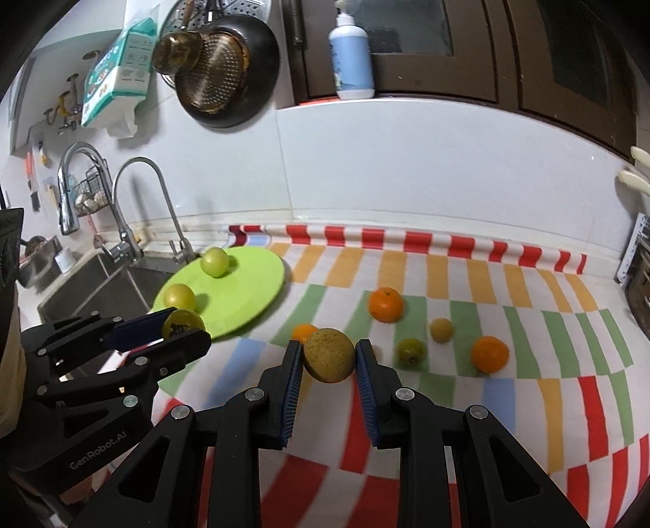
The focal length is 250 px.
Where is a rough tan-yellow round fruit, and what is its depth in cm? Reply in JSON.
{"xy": [330, 360], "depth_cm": 10.8}
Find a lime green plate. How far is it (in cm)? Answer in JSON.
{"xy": [228, 301], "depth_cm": 34.3}
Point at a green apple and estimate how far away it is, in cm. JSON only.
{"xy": [215, 262], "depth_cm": 37.3}
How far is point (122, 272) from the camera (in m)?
0.53
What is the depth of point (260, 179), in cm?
42.9
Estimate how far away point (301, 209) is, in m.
0.45
